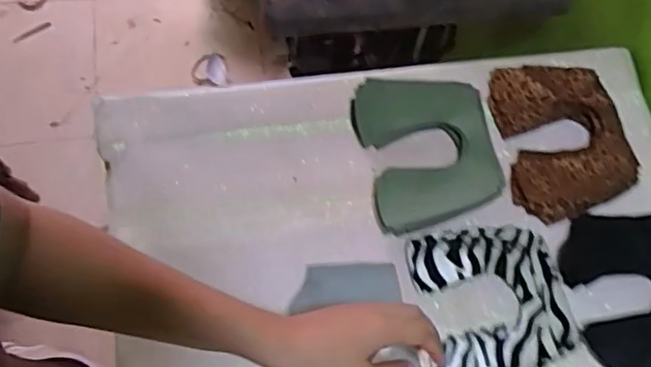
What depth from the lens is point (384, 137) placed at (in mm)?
663

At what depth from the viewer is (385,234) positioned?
0.643 meters

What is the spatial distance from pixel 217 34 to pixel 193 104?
3.324ft

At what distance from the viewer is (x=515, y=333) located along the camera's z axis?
1.963 ft

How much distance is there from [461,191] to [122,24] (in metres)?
1.222

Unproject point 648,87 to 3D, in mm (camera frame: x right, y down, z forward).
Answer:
(384, -114, 741)

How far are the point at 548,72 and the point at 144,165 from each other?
0.448 m

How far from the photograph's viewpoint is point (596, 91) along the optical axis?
69.8cm

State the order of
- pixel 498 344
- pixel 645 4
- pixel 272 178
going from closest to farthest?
1. pixel 498 344
2. pixel 272 178
3. pixel 645 4

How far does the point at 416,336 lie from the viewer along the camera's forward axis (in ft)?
1.556

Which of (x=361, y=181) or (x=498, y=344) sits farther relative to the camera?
(x=361, y=181)

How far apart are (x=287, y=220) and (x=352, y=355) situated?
22.5 cm

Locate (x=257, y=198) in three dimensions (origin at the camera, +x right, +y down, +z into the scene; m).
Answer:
(-0.071, 0.016, 0.664)

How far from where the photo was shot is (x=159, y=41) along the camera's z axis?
1604 mm

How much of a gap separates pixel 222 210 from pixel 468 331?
0.898 ft

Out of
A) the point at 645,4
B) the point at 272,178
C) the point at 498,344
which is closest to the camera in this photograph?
the point at 498,344

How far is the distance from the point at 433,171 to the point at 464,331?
6.40 inches

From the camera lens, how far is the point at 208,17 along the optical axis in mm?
1652

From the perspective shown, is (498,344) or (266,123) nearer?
(498,344)

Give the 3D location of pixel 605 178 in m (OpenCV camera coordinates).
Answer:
(0.296, -0.005, 0.659)

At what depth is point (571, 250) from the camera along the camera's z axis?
2.135 ft

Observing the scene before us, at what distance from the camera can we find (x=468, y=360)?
0.583 meters
